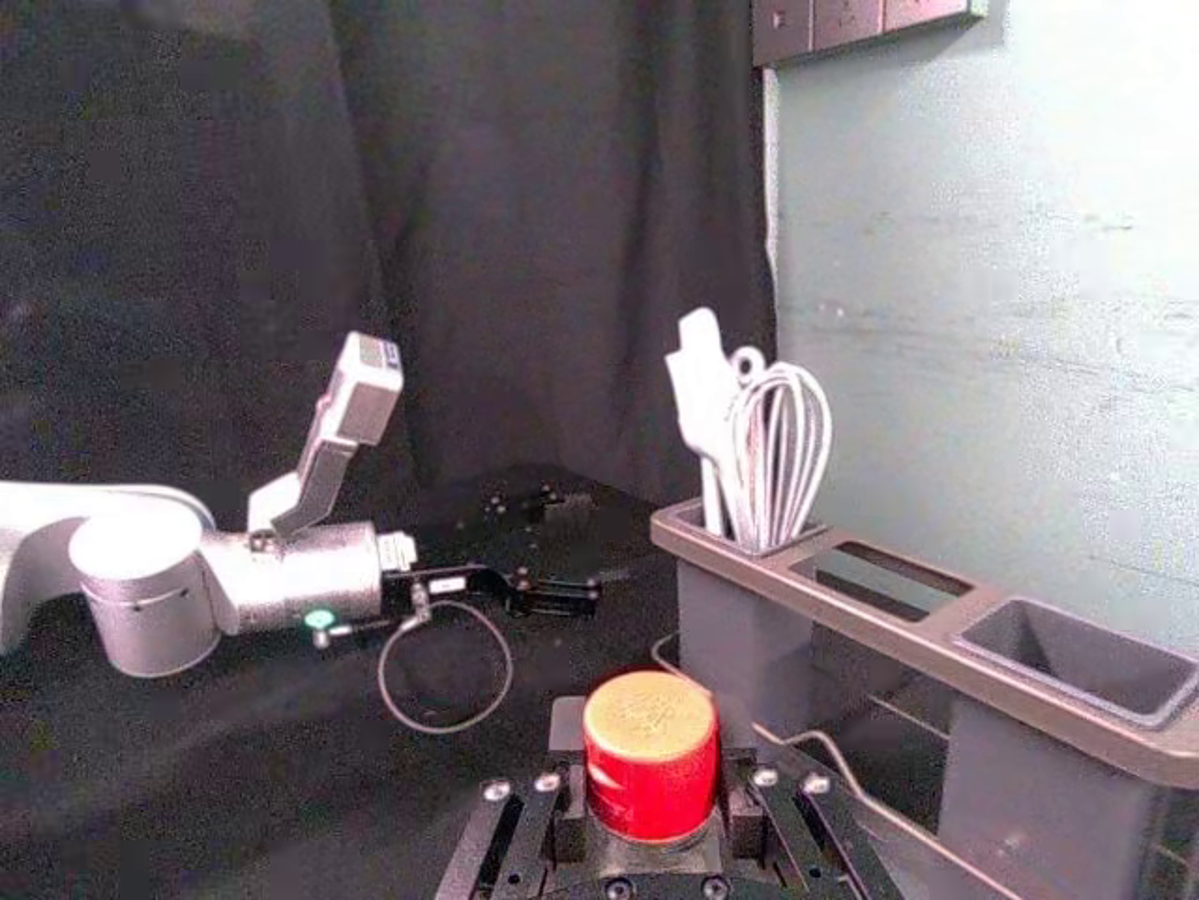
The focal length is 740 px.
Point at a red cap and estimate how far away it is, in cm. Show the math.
Pixel: (652, 756)
Edge pixels: (586, 761), (720, 751)
Size in the image = √((720 - 586)² + (761 - 751)²) = 134 px
Actual size ≈ 2.5 cm
Distance = focal length × actual size / size in the image = 740 × 2.5 / 134 = 13.8 cm
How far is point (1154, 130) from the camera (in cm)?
62.9
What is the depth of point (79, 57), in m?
0.646
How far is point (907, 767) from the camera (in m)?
0.432
